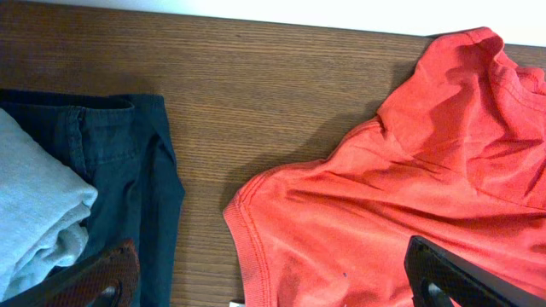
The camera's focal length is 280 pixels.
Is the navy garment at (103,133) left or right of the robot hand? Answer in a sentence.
The answer is left.
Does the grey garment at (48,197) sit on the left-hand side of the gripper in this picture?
yes
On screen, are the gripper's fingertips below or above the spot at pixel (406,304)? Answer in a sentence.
In the picture, the gripper's fingertips are above the spot at pixel (406,304).
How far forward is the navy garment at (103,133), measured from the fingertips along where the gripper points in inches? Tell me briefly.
4.1 inches from the fingertips.
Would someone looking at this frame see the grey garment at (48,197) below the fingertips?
No.
